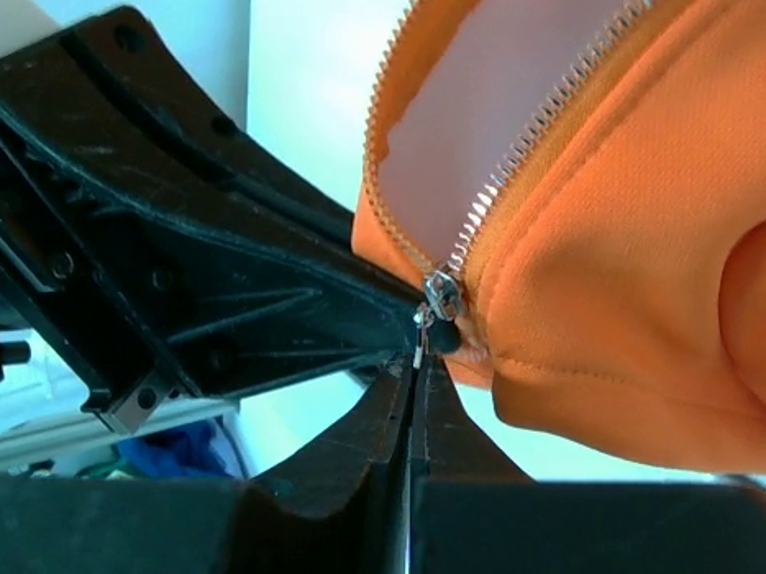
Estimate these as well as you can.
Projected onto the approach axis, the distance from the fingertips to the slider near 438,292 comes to 0.5 inches.
